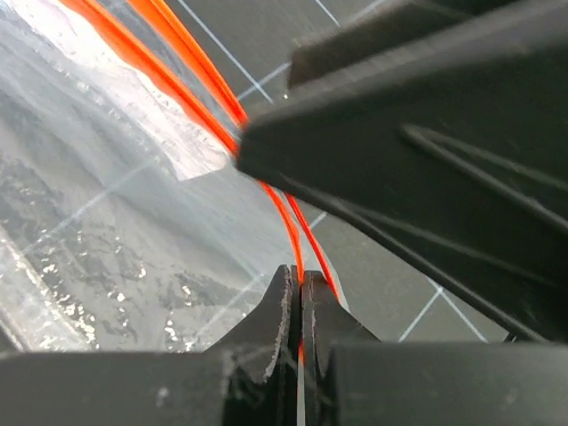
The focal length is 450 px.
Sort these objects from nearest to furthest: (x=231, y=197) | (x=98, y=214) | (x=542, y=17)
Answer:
(x=542, y=17), (x=98, y=214), (x=231, y=197)

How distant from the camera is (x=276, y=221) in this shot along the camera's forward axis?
1.095ft

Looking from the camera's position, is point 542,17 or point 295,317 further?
point 295,317

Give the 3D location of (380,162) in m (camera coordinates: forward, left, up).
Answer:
(0.084, -0.018, 0.010)

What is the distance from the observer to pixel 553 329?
0.271 ft

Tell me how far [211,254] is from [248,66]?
0.494 feet

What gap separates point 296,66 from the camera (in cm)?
11.9

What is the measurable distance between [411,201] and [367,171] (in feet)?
0.04

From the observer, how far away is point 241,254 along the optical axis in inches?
12.52

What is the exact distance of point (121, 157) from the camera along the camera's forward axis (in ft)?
1.03

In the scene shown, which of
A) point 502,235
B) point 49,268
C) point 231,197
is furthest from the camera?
point 231,197

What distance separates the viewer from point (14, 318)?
0.26 metres

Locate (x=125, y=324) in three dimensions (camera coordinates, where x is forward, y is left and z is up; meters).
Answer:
(0.281, 0.098, -0.069)

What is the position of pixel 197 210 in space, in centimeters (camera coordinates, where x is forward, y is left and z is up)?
(31.8, 6.0, 0.2)

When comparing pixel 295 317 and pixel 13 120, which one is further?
pixel 13 120

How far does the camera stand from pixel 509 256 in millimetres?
87

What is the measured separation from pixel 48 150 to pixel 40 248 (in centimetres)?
6.6

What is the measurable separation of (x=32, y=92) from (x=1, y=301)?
14.0cm

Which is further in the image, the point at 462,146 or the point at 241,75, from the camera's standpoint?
the point at 241,75

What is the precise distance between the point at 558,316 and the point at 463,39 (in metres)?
0.06

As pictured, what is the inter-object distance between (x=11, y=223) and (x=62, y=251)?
1.31 inches

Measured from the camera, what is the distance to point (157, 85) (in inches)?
13.41

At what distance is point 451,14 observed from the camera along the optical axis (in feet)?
0.33
